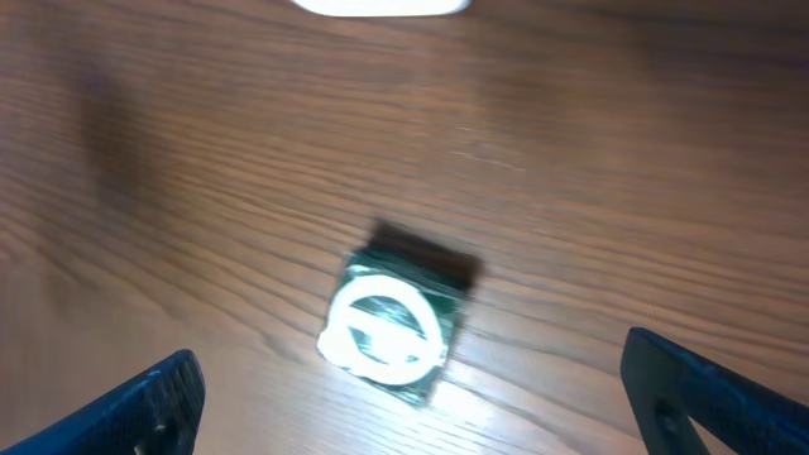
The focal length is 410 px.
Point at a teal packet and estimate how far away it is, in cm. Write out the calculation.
Position in the image: (400, 295)
Opposite edges: (368, 382), (423, 242)
Apparent span = sqrt((423 - 368)**2 + (382 - 242)**2) = 150 px
Real span ~ 7.8 cm
Distance = focal length * real span / apparent span = 410 * 7.8 / 150 = 21.3 cm
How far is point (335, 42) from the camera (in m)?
0.222
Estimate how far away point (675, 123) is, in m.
0.177
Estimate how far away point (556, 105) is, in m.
0.191
